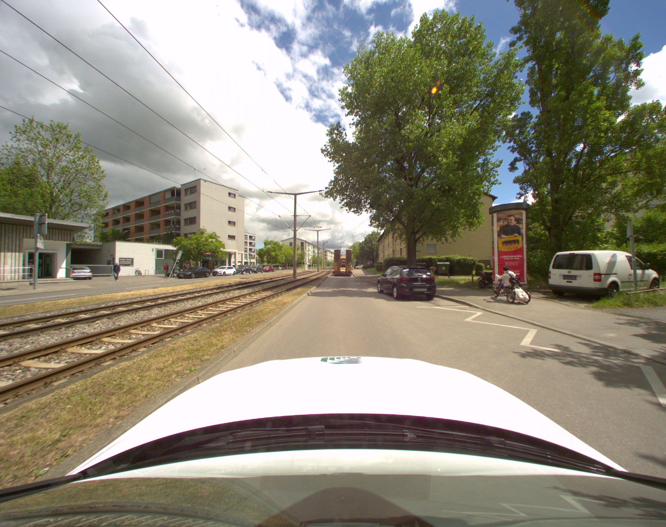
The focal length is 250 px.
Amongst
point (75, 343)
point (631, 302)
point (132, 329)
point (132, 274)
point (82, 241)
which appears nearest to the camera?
point (75, 343)

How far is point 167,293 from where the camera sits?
44.2ft

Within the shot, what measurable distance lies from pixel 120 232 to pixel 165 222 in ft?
66.2

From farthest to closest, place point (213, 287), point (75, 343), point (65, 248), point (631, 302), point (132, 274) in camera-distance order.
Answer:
point (132, 274) > point (65, 248) > point (213, 287) > point (631, 302) > point (75, 343)

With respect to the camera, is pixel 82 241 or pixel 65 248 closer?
pixel 65 248

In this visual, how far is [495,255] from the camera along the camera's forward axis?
40.6ft

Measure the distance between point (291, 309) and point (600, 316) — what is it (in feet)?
28.8

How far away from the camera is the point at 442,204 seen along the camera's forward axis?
16658 mm

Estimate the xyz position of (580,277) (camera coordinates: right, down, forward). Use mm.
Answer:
(8881, 539, 9104)

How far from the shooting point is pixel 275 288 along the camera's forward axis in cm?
1729

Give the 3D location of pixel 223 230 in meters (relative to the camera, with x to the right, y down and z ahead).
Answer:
(-21.87, -6.01, 47.61)

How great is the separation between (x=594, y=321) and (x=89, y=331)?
12.8m

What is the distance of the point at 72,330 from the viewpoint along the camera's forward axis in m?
6.48

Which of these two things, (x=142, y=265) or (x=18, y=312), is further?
(x=142, y=265)

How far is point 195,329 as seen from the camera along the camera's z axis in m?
6.39

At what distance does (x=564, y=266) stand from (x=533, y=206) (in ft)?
16.4

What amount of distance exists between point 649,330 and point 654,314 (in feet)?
9.04

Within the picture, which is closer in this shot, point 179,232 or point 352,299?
point 352,299

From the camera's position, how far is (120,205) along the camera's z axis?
5913 centimetres

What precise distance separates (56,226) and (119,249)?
19.1 meters

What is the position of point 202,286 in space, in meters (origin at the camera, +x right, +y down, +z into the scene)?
(-9.74, 1.72, 17.88)

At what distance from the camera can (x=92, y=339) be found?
218 inches

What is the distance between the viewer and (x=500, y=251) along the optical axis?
12123 millimetres
